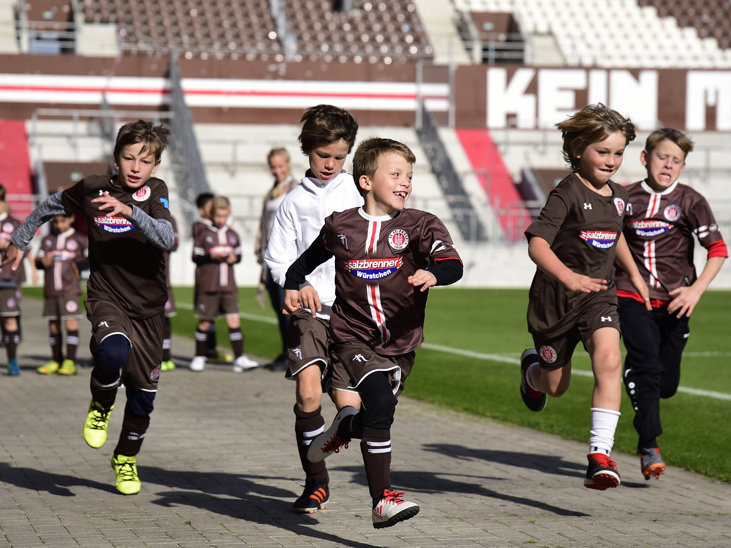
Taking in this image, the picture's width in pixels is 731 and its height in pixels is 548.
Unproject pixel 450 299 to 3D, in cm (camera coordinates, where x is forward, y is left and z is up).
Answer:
(4634, -209, -63)

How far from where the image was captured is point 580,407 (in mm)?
17513

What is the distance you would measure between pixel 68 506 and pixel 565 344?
9.45 ft

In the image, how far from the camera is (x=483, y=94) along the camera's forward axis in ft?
229

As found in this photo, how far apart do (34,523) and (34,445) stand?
4.13 metres

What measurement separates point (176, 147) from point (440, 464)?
5116 centimetres

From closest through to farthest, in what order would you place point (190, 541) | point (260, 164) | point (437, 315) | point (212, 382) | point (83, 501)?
point (190, 541), point (83, 501), point (212, 382), point (437, 315), point (260, 164)

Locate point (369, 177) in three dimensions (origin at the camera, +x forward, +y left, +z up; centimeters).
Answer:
(922, -2, 47)

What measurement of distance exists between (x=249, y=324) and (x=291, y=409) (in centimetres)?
1686

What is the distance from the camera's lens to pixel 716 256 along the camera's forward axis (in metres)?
12.2

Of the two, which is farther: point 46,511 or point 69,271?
point 69,271

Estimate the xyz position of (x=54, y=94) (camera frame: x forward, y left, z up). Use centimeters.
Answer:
(6426, 1061, 612)

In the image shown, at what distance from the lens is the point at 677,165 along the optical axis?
12138mm

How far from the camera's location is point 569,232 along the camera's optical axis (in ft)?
34.3

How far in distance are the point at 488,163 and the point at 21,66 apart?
16655 mm

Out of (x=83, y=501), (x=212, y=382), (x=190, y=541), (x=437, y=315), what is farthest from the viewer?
(x=437, y=315)

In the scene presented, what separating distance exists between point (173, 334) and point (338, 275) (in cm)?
2206

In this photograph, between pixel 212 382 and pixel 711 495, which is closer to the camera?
pixel 711 495

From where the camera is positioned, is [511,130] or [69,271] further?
[511,130]

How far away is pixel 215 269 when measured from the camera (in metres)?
23.4

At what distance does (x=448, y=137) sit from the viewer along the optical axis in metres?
68.5

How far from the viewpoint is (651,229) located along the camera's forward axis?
40.0 feet

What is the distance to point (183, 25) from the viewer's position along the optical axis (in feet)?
232
